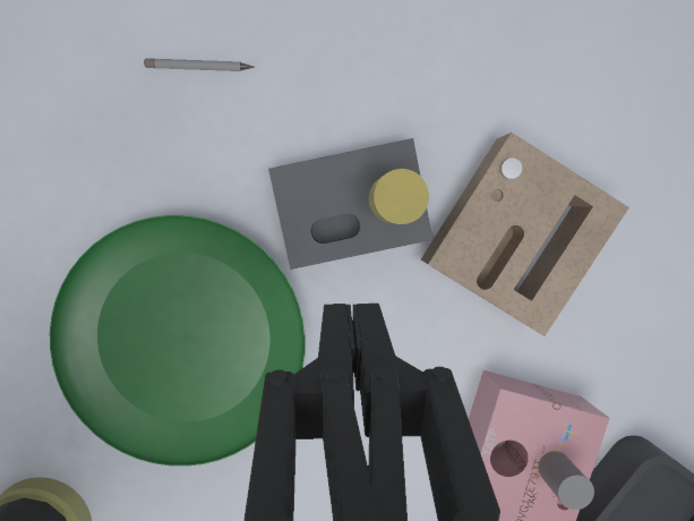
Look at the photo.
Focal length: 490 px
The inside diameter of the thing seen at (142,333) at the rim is 21.0 centimetres.
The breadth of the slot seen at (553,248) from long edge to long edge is 1.8 centimetres.
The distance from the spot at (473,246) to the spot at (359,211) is 9.4 centimetres.
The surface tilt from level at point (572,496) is 0°.
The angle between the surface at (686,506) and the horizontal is 0°.
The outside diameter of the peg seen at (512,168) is 1.6 centimetres.
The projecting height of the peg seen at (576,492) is 3.6 centimetres.
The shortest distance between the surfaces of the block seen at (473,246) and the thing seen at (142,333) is 10.8 centimetres.
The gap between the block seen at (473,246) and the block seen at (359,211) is 0.6 centimetres.
